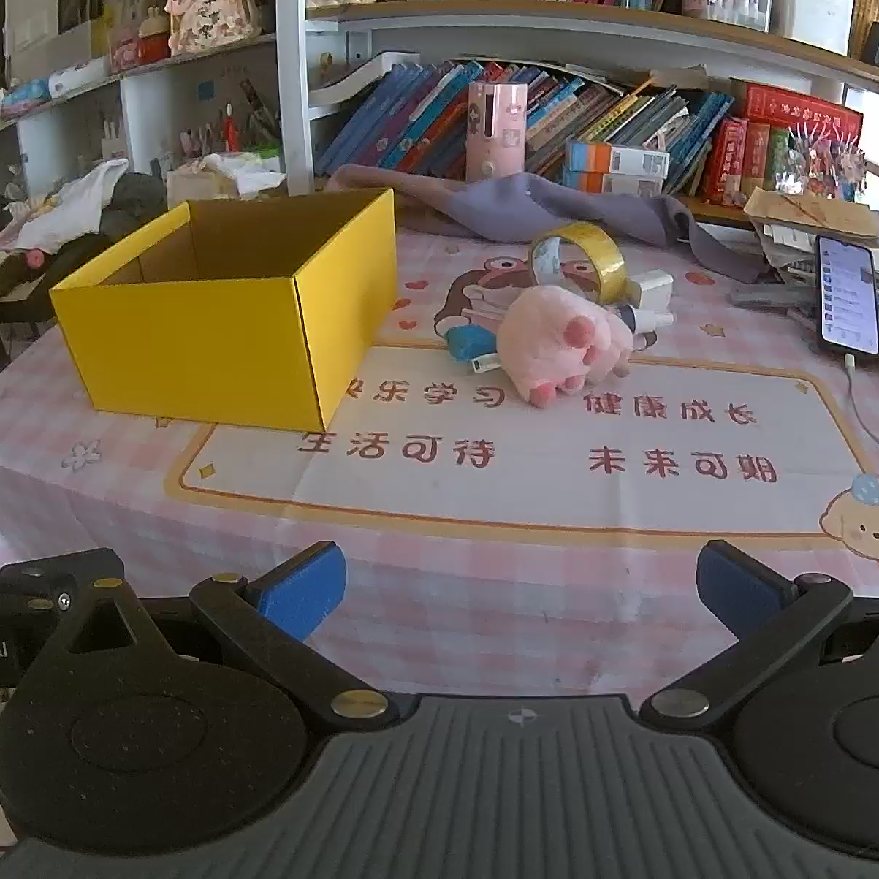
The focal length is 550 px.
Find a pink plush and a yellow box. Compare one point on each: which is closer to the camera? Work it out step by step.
Pink plush: at (563, 346), depth ≈ 36.8 cm
Yellow box: at (223, 328), depth ≈ 31.3 cm
Comparison: 31.3 < 36.8
Closer to the camera: yellow box
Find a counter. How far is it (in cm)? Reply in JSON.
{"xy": [538, 514], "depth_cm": 32.0}
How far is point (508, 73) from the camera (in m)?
0.697
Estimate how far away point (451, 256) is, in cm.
63.3
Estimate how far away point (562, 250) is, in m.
0.662
